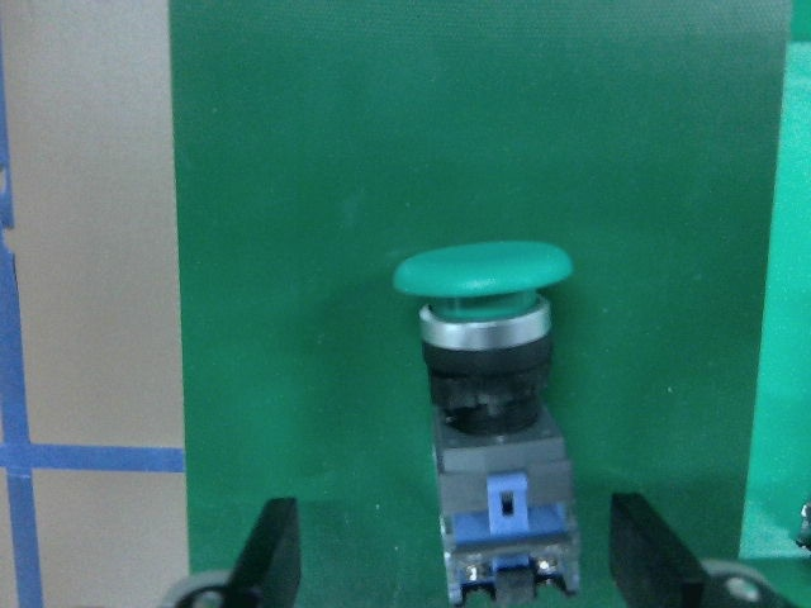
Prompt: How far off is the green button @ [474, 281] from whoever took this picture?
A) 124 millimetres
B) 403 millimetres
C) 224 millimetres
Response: A) 124 millimetres

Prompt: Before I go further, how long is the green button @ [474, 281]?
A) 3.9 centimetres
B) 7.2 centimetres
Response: A) 3.9 centimetres

